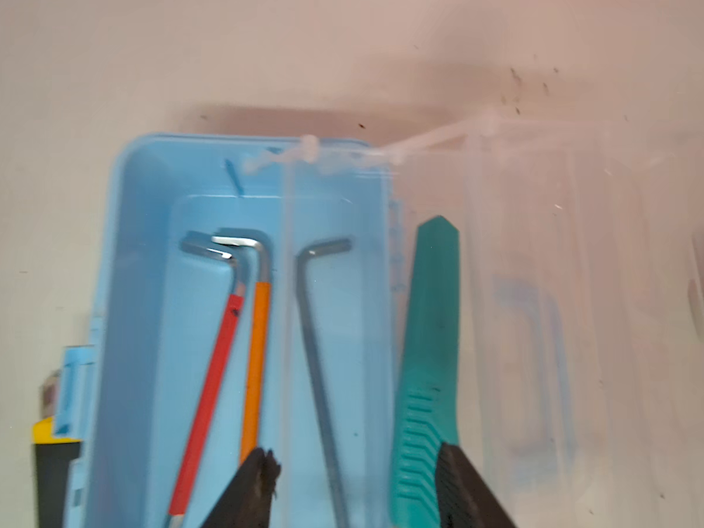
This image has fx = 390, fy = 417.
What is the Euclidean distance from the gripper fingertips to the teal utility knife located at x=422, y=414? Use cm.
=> It's 10.4 cm.
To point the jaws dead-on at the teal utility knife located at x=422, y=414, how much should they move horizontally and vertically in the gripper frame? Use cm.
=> Move 3.8 cm to the right and 6.5 cm down.
